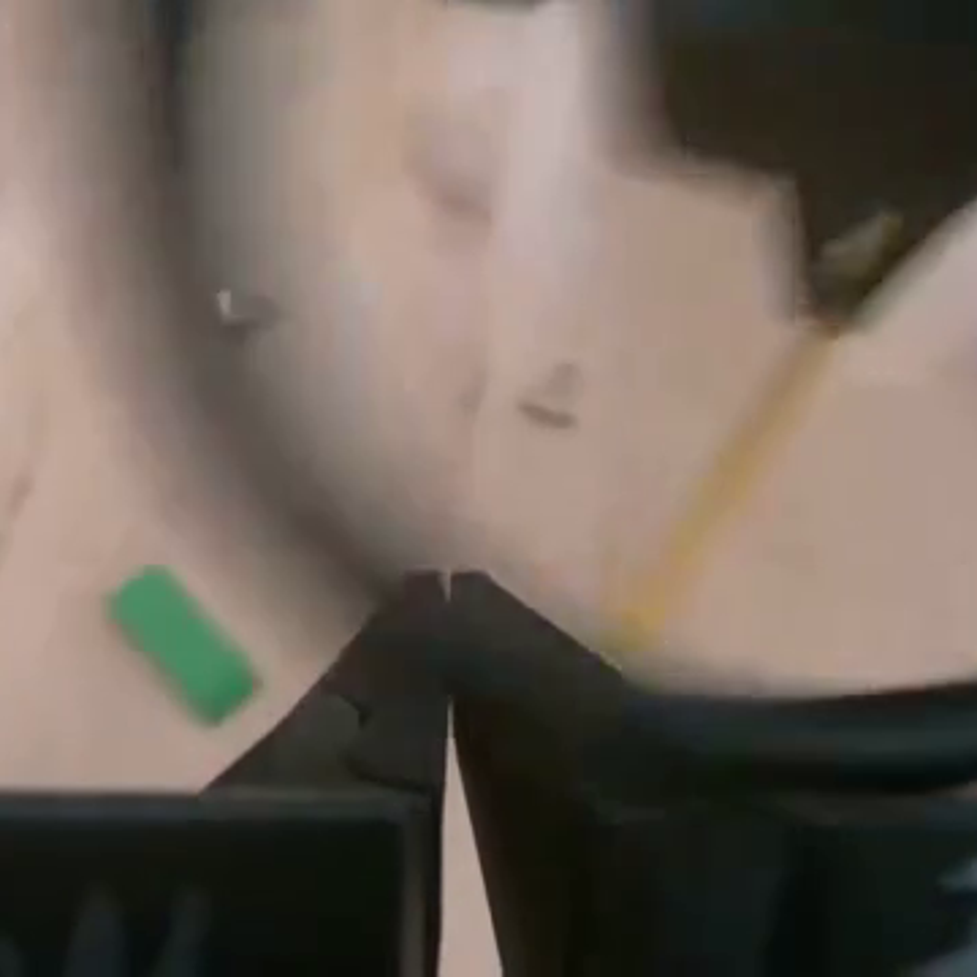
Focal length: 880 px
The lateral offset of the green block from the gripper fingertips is 7 centimeters to the left.
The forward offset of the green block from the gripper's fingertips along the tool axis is 13 centimeters.
